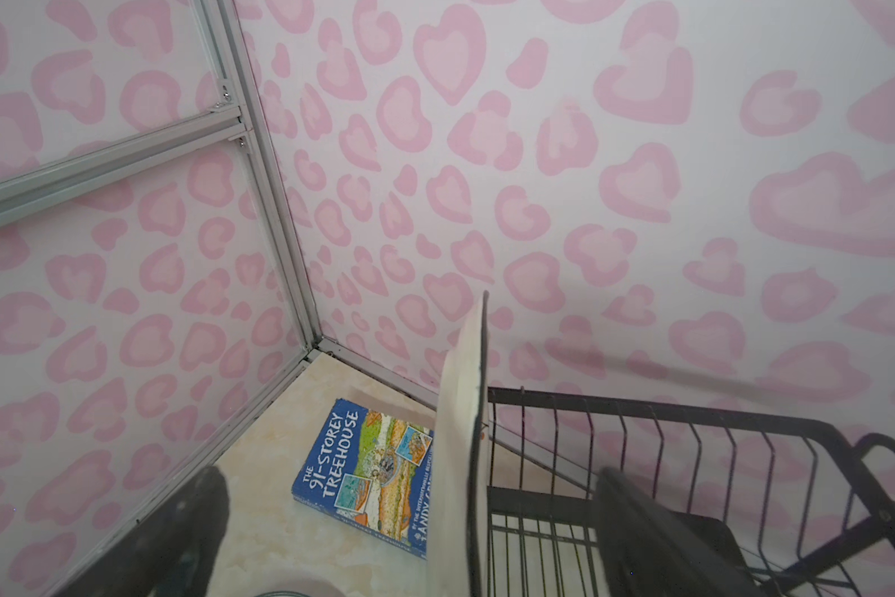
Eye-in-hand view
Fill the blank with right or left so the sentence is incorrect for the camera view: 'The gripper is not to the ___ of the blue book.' Right.
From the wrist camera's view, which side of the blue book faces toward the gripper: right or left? Right.
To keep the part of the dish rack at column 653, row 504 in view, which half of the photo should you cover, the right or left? Left.
